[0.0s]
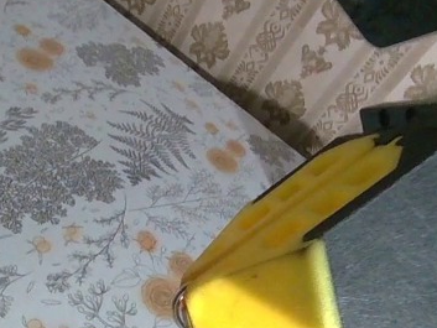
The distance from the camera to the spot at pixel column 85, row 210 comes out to 40.8 cm.
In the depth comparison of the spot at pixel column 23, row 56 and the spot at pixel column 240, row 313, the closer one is the spot at pixel column 240, row 313.
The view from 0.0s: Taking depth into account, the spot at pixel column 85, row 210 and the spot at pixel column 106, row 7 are 39.7 cm apart.
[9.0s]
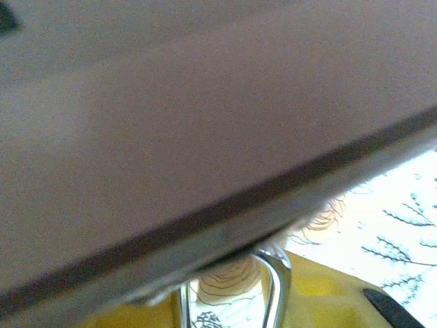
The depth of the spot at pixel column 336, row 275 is 7.0 cm.
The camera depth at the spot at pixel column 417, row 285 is 11.5 cm.
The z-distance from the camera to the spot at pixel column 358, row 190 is 11.5 cm.
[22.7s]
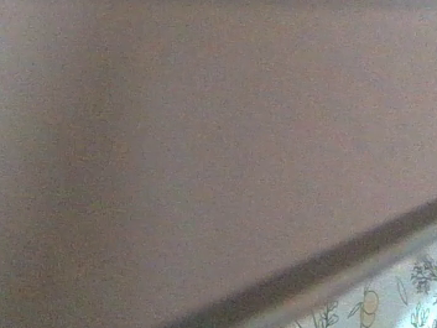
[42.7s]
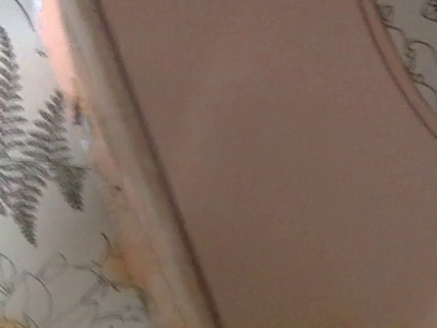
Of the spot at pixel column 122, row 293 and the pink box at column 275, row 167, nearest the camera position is the pink box at column 275, row 167.
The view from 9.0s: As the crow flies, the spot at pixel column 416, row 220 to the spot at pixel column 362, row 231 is 2.8 cm.
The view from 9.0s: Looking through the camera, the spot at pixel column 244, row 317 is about 10.0 cm away.
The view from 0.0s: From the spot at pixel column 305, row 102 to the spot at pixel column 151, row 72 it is 22.3 cm.
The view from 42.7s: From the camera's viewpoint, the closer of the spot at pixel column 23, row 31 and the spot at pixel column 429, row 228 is the spot at pixel column 429, row 228.
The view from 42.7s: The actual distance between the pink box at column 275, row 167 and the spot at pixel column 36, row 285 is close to 10.2 cm.
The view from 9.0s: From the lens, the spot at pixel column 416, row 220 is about 11.9 cm away.
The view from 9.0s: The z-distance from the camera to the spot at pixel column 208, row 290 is 9.9 cm.
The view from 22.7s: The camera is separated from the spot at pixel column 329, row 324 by 16.4 cm.
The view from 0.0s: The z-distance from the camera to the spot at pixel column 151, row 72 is 62.9 cm.
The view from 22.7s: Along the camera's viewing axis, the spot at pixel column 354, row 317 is 17.3 cm out.
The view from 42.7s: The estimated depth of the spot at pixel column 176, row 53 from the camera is 9.2 cm.
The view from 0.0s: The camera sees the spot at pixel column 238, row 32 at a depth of 70.2 cm.
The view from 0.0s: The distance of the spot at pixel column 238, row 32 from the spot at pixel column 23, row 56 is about 31.3 cm.
